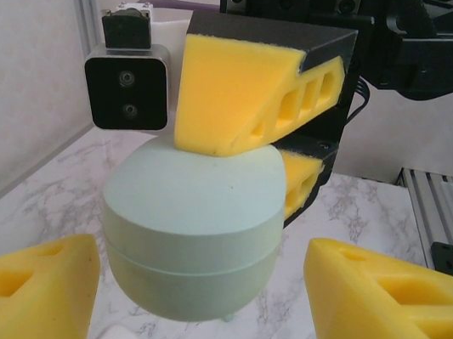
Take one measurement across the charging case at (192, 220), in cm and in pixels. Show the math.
Real size ≈ 3.5 cm
Edges: (182, 320), (199, 155)
Size in pixels = √((199 − 182)² + (320 − 155)²) = 166 px
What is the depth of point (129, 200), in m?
0.06
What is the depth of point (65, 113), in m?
0.77
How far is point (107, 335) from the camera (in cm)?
38.5
